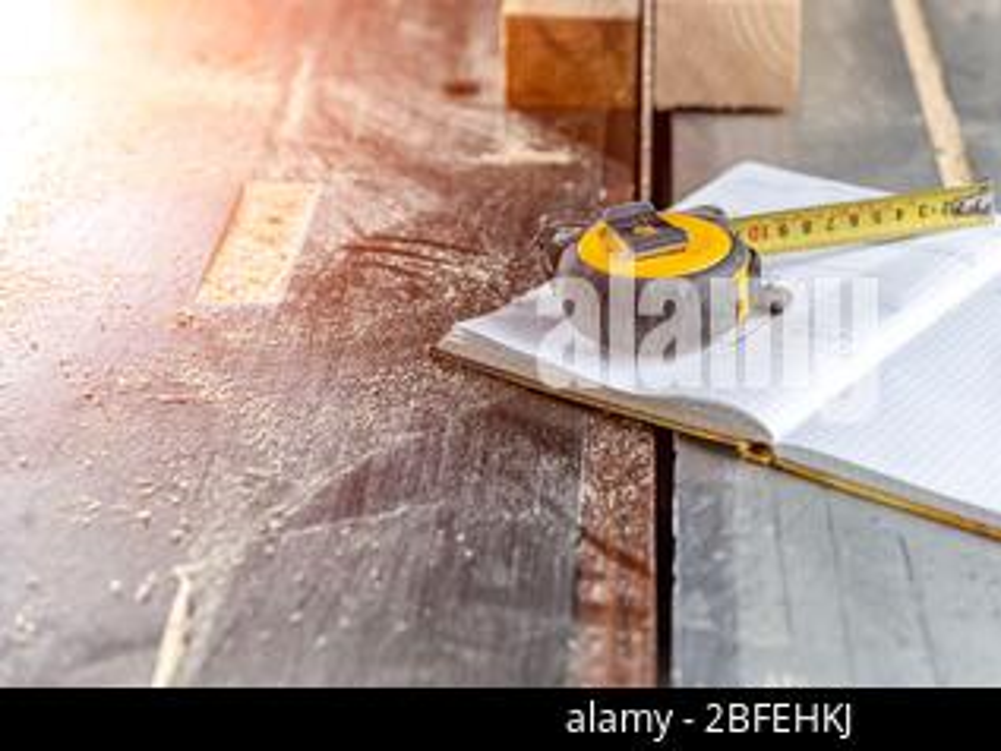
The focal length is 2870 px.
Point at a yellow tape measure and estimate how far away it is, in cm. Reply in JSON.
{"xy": [727, 257], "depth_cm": 95.7}
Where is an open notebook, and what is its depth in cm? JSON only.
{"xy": [967, 380], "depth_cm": 94.6}
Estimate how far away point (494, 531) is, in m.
0.887
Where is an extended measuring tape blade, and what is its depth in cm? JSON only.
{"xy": [869, 219], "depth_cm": 103.0}
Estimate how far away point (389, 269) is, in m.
1.047
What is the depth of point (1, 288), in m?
1.030
